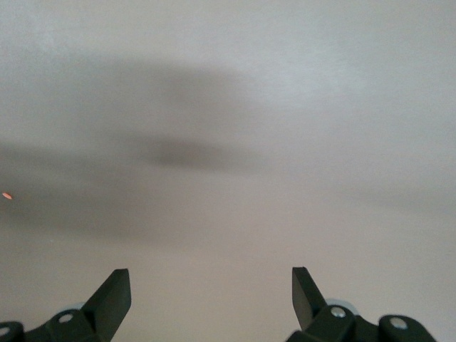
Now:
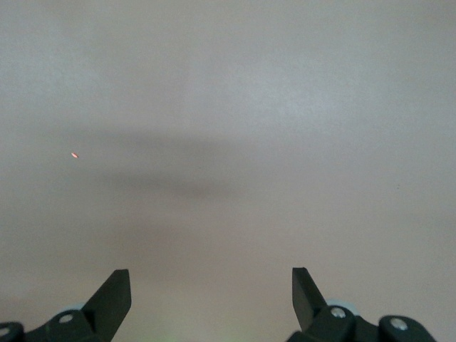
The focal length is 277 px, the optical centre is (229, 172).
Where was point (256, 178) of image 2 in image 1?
[262, 236]
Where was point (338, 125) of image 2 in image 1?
[384, 174]
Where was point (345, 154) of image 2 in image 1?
[388, 211]
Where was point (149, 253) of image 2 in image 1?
hidden
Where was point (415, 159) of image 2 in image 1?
out of view
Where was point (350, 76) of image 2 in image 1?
[412, 106]
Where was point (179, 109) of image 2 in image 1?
[156, 140]
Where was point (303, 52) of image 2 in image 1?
[346, 65]
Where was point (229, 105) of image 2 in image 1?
[229, 139]
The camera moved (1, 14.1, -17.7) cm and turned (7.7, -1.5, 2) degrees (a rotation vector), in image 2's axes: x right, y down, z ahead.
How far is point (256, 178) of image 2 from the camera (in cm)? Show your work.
Same point in image 1: (262, 236)
Lens distortion: small
Corrected for the turn = (262, 236) rotated by (-7.7, 1.5, -2) degrees = (274, 276)
Shift in y = 276 - 178 = 98 px
Pixels from centre = 276 - 172 = 104 px
Depth = (focal length · move down - pixels from centre · move ahead) / shift = (277 · 14.1 - 104 · (-17.7)) / 98 = (3905.7 - (-1840.8)) / 98 = 5746.5 / 98 = 58.6 cm
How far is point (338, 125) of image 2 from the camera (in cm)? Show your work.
Same point in image 1: (384, 174)
Lens distortion: small
Corrected for the turn = (384, 174) rotated by (-7.7, 1.5, -2) degrees = (396, 206)
Shift in y = 206 - 125 = 81 px
Pixels from centre = 206 - 172 = 34 px
Depth = (focal length · move down - pixels from centre · move ahead) / shift = (277 · 14.1 - 34 · (-17.7)) / 81 = (3905.7 - (-601.8)) / 81 = 4507.5 / 81 = 55.6 cm
